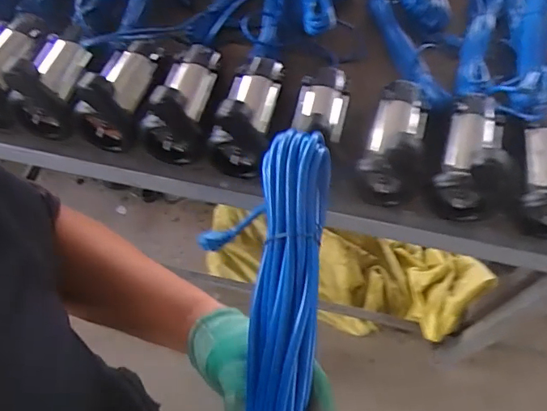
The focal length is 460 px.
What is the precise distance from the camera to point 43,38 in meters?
0.90

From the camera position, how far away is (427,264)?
4.775 feet

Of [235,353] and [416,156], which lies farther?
[416,156]

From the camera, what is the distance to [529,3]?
1011 mm

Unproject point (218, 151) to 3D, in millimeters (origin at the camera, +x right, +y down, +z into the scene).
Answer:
(-99, -96, 812)

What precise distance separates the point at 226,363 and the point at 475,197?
59.2cm

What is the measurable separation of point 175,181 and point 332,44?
1.493ft

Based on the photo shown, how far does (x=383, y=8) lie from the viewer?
1.04m

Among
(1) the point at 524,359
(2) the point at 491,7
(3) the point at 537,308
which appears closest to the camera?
(3) the point at 537,308

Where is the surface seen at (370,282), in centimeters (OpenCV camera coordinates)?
(30.4, 24.3, 143.2)

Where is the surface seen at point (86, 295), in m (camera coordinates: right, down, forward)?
(-0.175, 0.085, 0.427)

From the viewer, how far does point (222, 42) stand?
3.327ft

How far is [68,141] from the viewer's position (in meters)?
0.85

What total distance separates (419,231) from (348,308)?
2.096 feet

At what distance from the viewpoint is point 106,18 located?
3.274ft

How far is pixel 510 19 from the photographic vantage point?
101.7cm

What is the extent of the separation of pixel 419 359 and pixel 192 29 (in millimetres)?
1145

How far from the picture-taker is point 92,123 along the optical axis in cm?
83.1

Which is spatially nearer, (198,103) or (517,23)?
(198,103)

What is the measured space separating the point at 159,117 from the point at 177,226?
962 millimetres

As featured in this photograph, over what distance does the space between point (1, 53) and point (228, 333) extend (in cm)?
83.5

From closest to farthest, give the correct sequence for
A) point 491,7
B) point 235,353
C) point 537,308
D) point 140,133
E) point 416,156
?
point 235,353 → point 416,156 → point 140,133 → point 537,308 → point 491,7

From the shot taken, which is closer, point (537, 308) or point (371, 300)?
point (537, 308)
